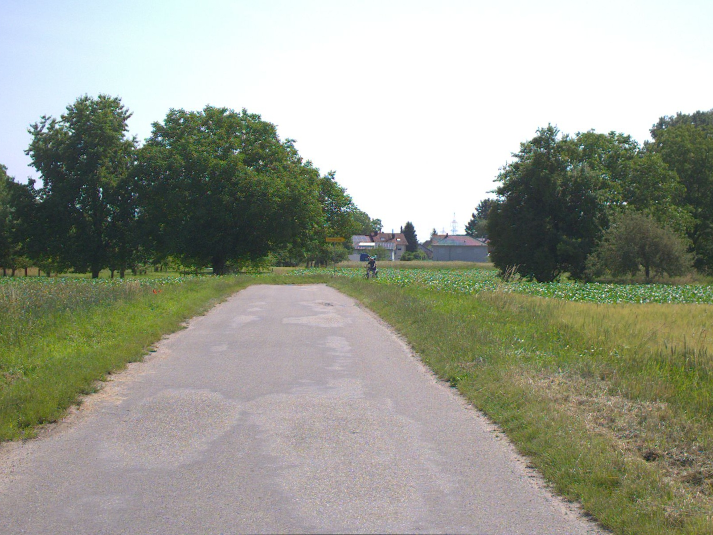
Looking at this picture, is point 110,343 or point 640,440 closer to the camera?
point 640,440

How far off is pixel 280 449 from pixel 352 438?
87 cm

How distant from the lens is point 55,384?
47.2 ft

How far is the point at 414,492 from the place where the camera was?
9.26m

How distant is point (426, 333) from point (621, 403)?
1058 centimetres

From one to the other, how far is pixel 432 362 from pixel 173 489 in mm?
10333

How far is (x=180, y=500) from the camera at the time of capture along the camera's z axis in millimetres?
8804

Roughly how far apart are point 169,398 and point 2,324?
6038 millimetres

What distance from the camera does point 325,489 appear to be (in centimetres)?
934

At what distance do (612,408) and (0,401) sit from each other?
5.23 m

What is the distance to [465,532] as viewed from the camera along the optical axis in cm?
803

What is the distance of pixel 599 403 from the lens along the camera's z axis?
43.0 feet

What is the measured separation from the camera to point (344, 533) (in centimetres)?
792

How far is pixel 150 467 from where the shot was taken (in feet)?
33.4

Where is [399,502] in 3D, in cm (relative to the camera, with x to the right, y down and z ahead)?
(25, 136, 890)

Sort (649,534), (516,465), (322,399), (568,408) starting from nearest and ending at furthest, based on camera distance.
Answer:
(649,534)
(516,465)
(568,408)
(322,399)

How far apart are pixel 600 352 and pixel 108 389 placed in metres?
5.87

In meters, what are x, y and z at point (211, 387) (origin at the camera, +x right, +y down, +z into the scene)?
(-1.48, 1.22, 15.62)

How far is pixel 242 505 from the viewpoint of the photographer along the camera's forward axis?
8.63 meters

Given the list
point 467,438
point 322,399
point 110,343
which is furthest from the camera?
point 110,343

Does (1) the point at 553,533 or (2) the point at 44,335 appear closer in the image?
(1) the point at 553,533

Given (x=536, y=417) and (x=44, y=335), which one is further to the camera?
(x=44, y=335)

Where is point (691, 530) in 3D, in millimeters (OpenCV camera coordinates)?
(1678, 1307, 7658)
